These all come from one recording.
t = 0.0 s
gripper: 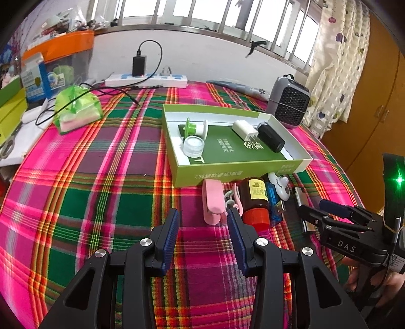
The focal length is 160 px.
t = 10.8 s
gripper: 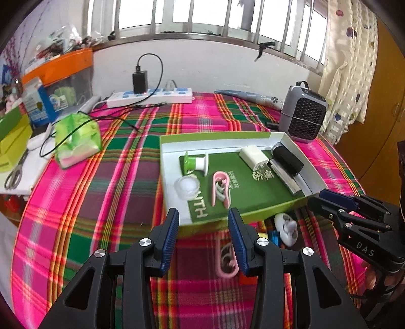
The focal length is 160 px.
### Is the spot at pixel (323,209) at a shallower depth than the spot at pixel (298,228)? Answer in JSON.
{"value": true}

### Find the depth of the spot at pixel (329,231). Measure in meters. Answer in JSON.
{"value_m": 0.170}

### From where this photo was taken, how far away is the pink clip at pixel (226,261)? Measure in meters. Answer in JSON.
{"value_m": 0.137}

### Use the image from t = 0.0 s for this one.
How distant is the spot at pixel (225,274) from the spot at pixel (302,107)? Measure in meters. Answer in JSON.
{"value_m": 0.414}

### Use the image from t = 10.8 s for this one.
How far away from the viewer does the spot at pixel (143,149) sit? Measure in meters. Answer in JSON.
{"value_m": 0.249}

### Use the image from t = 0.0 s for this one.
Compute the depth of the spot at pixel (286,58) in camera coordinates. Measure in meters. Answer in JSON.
{"value_m": 0.581}

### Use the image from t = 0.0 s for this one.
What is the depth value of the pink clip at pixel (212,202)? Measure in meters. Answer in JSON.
{"value_m": 0.145}

